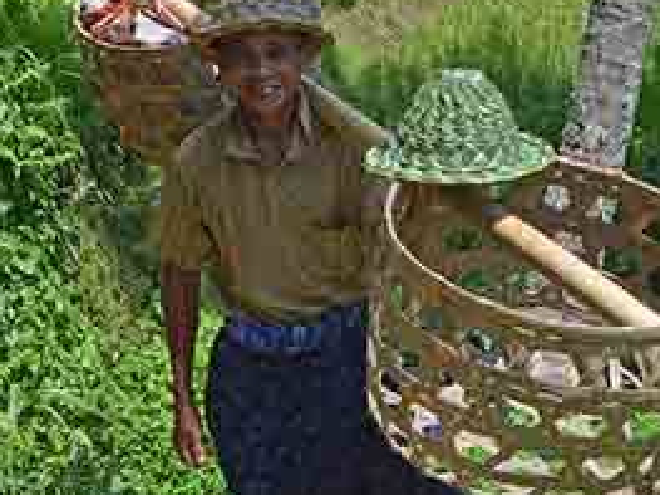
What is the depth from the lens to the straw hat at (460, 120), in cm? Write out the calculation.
Opposite edges: (366, 155), (556, 155)
Real span across the line of sight ≈ 26.1 cm
Span in the image = 556 − 366 = 190 px
Focal length ≈ 1330 px
Depth = focal length × real span ÷ span in the image = 1330 × 26.1 ÷ 190 = 182.7 cm
